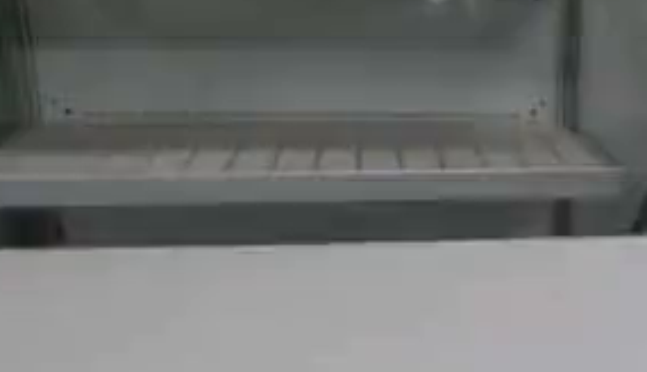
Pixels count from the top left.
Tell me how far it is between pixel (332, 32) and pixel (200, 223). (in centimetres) 39.5 centimetres
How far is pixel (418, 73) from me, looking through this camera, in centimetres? 131.5 centimetres
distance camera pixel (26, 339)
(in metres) 0.434 metres
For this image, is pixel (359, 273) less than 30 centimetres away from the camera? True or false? False
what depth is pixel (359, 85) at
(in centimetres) 132.5 centimetres
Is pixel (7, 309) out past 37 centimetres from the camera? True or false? True
